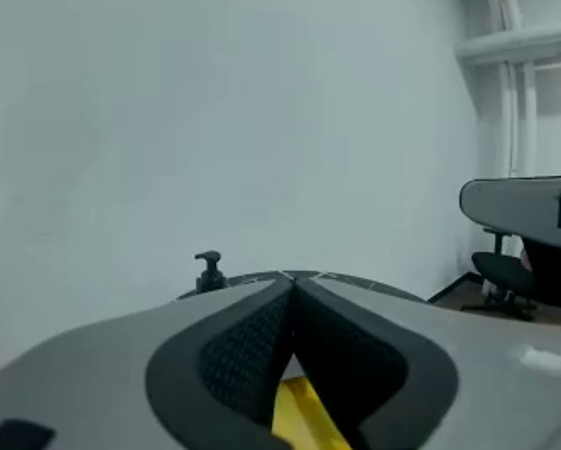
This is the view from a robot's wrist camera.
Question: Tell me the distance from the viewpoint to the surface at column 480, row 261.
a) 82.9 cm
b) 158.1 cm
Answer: b

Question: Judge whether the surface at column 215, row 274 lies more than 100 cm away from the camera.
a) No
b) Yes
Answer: a

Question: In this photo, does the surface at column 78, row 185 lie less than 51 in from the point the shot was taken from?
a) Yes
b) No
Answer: a

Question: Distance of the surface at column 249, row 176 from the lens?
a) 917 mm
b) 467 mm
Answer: a

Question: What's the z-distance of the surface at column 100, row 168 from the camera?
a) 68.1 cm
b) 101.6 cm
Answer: a

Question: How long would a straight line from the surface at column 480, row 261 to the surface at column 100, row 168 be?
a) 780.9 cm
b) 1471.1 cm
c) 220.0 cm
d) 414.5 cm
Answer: c

